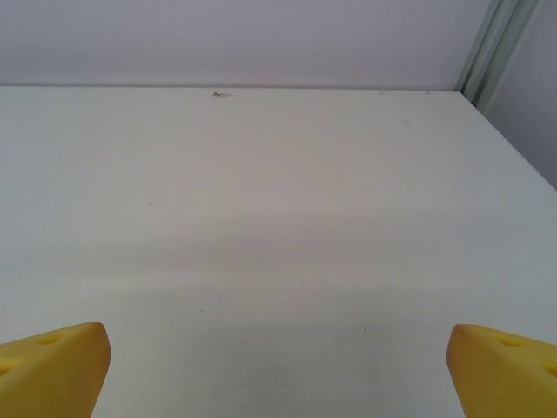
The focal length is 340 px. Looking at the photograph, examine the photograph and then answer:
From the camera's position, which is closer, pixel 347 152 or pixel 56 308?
pixel 56 308

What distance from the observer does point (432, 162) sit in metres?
0.320

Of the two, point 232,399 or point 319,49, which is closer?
point 232,399

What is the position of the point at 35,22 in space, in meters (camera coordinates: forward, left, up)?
(0.385, 0.280, 0.213)

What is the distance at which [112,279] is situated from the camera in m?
0.211

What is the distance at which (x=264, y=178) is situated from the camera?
29.5 centimetres

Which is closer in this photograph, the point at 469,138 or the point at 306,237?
the point at 306,237

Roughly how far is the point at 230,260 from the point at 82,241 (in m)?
0.104

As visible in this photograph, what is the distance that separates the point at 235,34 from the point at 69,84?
0.222 metres

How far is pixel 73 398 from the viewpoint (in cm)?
7.8

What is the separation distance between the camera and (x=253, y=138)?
340 millimetres

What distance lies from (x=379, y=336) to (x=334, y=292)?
1.44 inches

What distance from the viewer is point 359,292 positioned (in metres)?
0.215

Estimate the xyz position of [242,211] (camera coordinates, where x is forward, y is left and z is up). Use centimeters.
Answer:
(26.3, 2.9, -0.2)

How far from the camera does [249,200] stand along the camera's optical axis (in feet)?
0.893

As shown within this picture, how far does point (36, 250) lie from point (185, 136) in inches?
6.53

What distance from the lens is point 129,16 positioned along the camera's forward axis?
0.386m
